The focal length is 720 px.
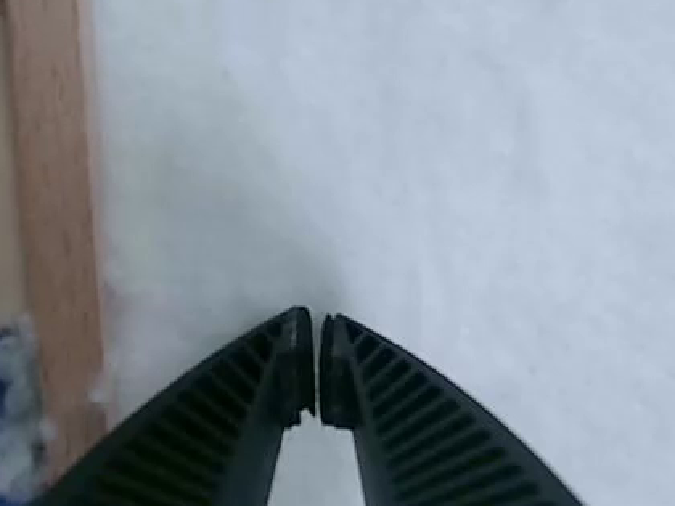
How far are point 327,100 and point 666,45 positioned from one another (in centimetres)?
5.7

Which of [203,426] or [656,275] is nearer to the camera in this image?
[203,426]

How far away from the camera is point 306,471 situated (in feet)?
0.450

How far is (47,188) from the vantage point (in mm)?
98

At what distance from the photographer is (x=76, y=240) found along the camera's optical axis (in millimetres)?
101

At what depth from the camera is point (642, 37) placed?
11.7cm

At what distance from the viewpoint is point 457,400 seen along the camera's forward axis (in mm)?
102

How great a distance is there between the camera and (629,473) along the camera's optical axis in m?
0.142

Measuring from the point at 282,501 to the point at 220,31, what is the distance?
0.086 metres

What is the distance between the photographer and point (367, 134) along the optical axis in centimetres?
11.7

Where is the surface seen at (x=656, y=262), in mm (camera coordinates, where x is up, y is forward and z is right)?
(-2, 130, 58)

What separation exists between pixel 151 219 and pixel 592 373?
0.277ft

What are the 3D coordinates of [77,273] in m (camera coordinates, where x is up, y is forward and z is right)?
(-0.003, 0.102, -0.036)

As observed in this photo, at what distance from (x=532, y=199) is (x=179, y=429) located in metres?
0.069

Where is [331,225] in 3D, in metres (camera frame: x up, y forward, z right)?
(0.005, 0.121, -0.001)

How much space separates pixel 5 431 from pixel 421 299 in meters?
0.069

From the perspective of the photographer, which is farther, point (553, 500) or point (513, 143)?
point (513, 143)

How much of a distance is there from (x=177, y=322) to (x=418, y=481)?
0.053 meters

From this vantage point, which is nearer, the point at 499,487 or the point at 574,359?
the point at 499,487

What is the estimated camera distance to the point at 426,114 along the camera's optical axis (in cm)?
11.7

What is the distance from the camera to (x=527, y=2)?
114mm
